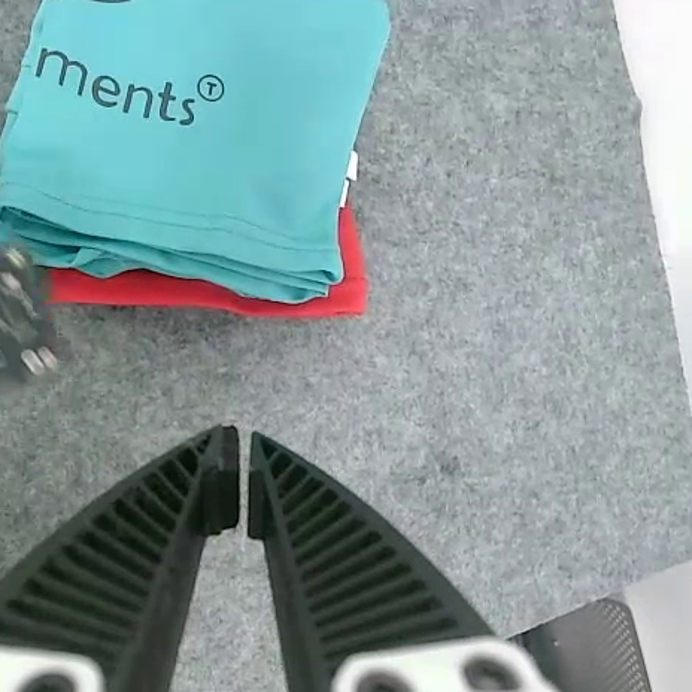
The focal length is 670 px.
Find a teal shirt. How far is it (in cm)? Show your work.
Location: (199, 114)
Opposite edges: (9, 97), (353, 147)
Span in pixels = √((353 - 9)² + (147 - 97)²) = 348 px
Actual span ≈ 14.5 cm
Depth = focal length × actual span / span in pixels = 670 × 14.5 / 348 = 27.9 cm
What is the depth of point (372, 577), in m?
0.09
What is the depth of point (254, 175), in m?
0.29
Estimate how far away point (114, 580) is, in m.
0.09
